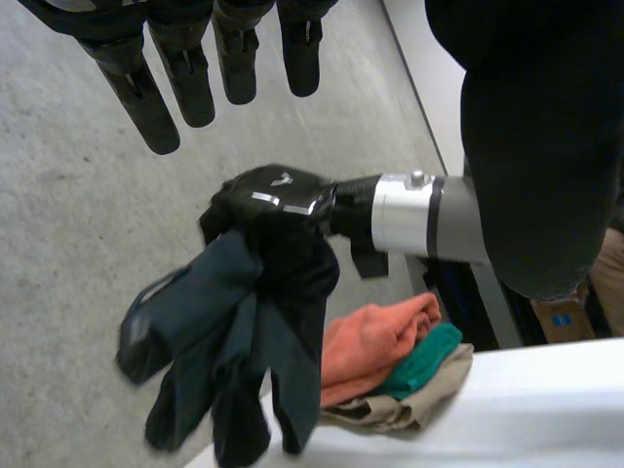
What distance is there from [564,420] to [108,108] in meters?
0.923

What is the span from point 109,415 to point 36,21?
0.728 meters

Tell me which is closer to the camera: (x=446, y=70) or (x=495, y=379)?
(x=495, y=379)

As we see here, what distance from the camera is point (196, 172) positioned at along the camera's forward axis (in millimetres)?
916

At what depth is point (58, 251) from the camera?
63.3 cm

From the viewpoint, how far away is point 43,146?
26.00 inches

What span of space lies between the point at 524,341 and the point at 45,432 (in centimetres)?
158.5

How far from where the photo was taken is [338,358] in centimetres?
60.6

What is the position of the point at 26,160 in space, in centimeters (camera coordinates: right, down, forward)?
(-47.8, -12.9, 63.4)

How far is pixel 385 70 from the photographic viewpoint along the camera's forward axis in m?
2.251

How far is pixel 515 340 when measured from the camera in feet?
5.059

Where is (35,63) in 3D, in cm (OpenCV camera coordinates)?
(-50.4, -31.6, 69.0)

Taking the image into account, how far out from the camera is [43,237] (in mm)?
620

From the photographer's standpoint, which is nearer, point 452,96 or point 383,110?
point 383,110

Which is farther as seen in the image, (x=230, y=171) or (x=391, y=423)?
(x=230, y=171)

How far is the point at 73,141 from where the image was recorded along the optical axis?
2.308ft

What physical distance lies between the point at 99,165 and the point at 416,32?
7.534 ft
